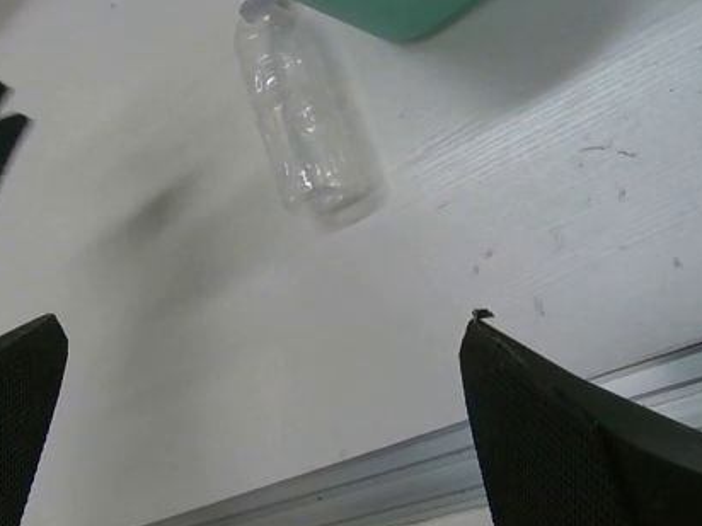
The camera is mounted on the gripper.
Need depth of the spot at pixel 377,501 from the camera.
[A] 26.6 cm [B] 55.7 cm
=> [B] 55.7 cm
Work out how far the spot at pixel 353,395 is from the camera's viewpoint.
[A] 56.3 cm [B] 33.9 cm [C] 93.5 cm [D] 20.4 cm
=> [A] 56.3 cm
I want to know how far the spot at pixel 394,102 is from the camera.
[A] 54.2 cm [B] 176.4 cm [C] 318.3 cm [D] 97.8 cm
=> [A] 54.2 cm
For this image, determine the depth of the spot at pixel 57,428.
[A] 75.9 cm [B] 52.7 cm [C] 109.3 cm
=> [A] 75.9 cm
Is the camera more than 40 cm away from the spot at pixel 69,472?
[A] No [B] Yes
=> [B] Yes
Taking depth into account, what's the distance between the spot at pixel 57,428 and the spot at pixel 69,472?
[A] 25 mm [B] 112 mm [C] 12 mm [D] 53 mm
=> [D] 53 mm
